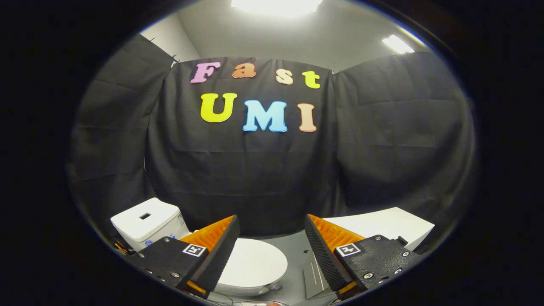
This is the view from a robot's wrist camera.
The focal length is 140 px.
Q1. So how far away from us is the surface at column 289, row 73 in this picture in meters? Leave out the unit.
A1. 1.197

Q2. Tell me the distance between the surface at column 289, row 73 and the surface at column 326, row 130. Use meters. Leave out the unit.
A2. 0.792

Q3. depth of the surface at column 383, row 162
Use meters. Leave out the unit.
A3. 0.735

